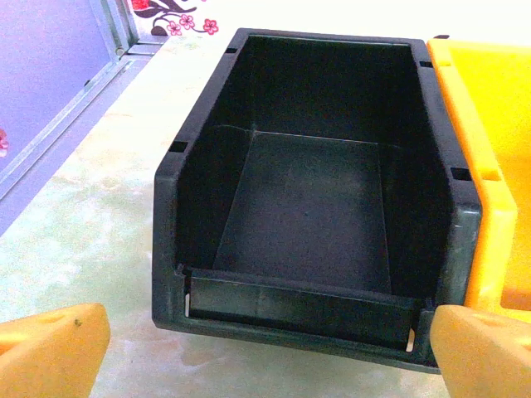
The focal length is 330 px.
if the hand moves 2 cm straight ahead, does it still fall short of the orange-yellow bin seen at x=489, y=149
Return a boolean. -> True
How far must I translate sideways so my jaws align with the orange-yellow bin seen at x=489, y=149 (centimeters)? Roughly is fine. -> I'd say 9 cm to the right.
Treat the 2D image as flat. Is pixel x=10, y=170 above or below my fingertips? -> Pixel x=10, y=170 appears above the fingertips in the 2D image.
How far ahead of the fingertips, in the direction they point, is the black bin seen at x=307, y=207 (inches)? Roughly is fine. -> About 4 in, forward only.
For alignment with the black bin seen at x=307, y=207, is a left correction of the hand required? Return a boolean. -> False
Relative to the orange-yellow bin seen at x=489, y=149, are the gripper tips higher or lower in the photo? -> In the photo, the gripper tips appear lower than the orange-yellow bin seen at x=489, y=149.
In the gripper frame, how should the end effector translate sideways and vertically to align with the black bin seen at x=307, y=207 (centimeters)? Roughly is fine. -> Go 2 cm to the right and 4 cm down.
